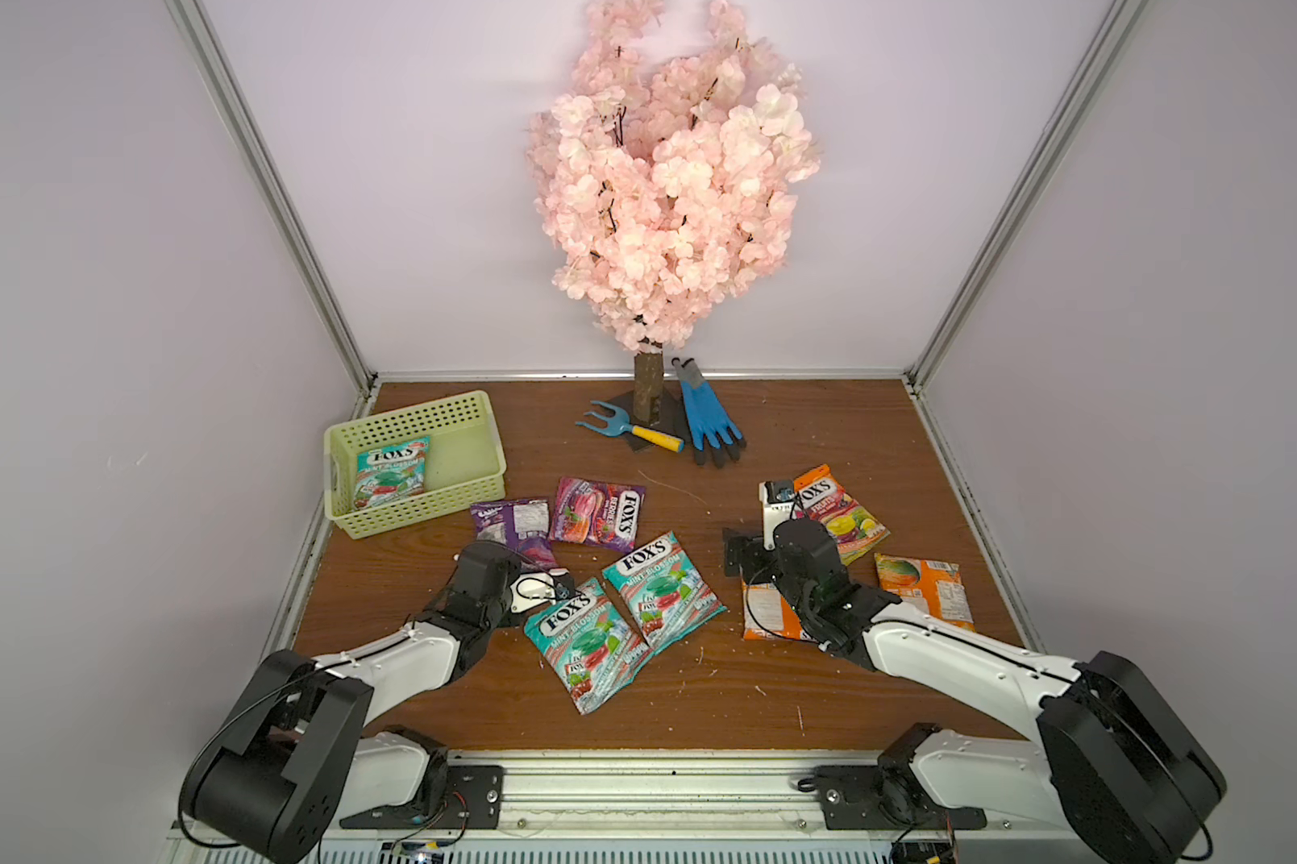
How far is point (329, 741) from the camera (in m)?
0.434
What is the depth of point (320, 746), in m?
0.432
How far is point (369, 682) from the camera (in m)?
0.489
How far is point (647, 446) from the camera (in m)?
1.120
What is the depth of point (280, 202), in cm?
93.6
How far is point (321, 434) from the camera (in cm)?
104.7
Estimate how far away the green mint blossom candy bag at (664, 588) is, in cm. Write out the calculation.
Endpoints: (641, 547), (687, 629)
Real size ≈ 14.5 cm
Apparent size = √((687 - 641)² + (629 - 547)²) = 94 px
Focal length ≈ 580 px
Depth = focal length · real size / apparent size = 580 · 14.5 / 94 = 89.5 cm
